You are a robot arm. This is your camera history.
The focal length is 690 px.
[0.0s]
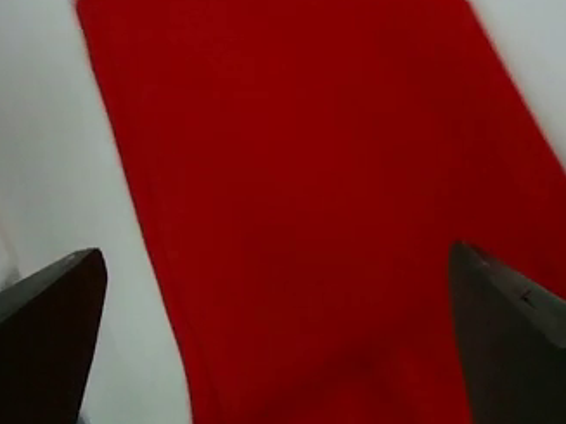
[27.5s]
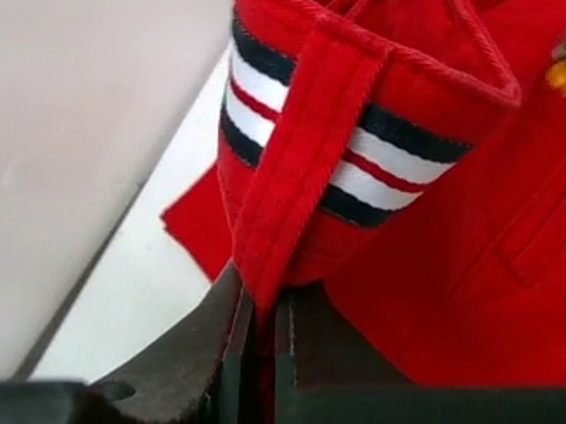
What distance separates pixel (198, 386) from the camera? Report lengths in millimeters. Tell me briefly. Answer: Around 77 millimetres.
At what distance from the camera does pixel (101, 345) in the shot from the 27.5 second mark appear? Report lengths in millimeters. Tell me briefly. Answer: 779 millimetres or so.
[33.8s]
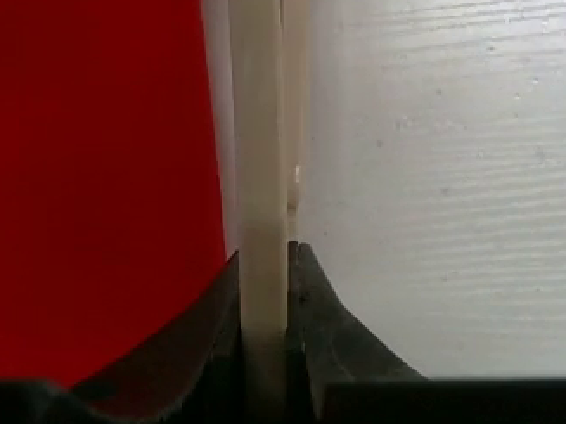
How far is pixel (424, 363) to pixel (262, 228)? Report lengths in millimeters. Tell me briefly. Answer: ~145 millimetres
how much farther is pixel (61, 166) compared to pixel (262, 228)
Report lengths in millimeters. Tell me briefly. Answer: 100 millimetres more distance.
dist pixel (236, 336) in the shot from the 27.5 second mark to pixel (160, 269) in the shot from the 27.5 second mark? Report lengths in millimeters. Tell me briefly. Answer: It comes to 702 millimetres.
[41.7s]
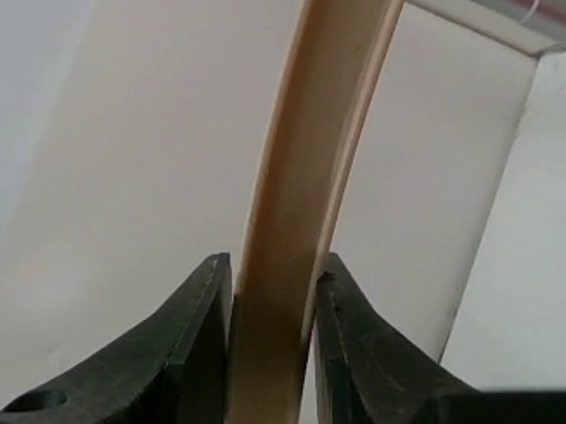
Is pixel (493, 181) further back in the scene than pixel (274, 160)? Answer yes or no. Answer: Yes.
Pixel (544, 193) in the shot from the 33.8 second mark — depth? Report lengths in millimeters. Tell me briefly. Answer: The depth is 213 millimetres.
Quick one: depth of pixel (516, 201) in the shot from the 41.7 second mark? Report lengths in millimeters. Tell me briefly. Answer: I'd say 852 millimetres.
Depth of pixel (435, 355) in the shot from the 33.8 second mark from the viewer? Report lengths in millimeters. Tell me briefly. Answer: That's 223 millimetres.
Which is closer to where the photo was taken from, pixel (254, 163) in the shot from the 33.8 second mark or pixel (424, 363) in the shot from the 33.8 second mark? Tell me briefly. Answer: It's pixel (254, 163) in the shot from the 33.8 second mark.
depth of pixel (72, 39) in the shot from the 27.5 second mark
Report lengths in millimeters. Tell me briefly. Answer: Roughly 777 millimetres.
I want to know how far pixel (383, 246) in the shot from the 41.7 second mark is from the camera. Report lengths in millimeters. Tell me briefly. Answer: Roughly 922 millimetres from the viewpoint.
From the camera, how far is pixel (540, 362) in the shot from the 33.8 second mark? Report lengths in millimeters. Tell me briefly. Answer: It's about 216 millimetres away.
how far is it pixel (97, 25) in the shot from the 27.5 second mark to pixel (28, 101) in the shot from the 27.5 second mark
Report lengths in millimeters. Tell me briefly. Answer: I get 121 millimetres.
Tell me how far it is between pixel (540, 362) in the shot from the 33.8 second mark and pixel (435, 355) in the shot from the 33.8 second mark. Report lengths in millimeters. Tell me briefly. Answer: It comes to 33 millimetres.
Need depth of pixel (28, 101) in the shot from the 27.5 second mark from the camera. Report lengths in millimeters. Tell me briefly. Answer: Maybe 762 millimetres.
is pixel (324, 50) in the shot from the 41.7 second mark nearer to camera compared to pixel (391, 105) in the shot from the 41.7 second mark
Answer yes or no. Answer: Yes.
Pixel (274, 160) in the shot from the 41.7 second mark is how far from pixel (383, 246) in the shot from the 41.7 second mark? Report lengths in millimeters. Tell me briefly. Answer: I get 824 millimetres.
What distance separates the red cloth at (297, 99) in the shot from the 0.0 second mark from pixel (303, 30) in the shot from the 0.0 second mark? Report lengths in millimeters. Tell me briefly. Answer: Roughly 27 millimetres.
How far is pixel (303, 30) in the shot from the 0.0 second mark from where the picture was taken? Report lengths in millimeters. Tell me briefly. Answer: It's 266 millimetres away.
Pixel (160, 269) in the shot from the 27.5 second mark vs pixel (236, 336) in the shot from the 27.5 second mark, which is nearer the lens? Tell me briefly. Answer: pixel (236, 336) in the shot from the 27.5 second mark
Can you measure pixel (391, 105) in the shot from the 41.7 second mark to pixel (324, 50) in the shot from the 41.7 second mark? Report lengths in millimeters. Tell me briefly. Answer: Around 816 millimetres.
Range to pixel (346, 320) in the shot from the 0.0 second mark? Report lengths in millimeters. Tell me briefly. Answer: Estimated at 257 millimetres.
